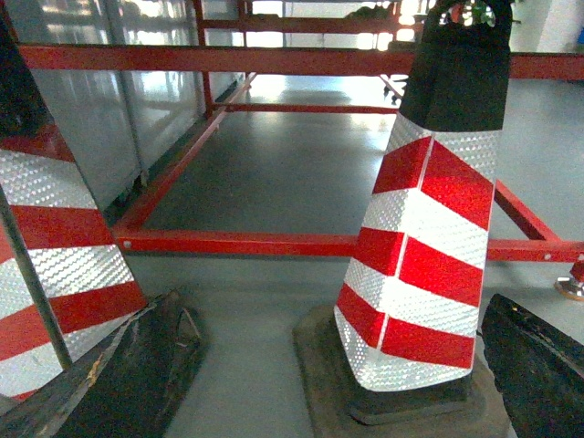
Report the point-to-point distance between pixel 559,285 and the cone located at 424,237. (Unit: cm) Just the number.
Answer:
70.5
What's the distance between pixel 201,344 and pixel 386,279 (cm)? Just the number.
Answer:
41.2
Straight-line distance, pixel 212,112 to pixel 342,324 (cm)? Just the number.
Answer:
166.5
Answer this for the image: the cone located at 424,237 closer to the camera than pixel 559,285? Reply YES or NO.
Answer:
YES
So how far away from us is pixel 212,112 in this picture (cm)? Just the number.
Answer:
202.2
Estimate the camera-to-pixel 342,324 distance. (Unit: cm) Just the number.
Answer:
68.2
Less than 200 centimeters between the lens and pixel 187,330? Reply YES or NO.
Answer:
YES
